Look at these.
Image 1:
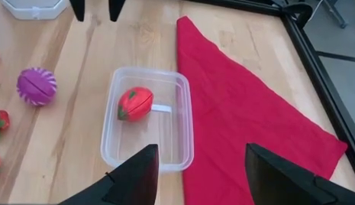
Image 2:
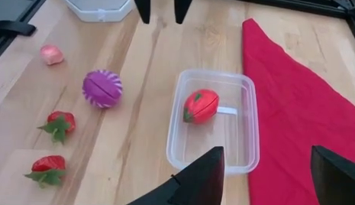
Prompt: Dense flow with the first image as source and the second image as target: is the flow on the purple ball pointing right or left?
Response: right

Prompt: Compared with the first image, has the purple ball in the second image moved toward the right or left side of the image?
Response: right

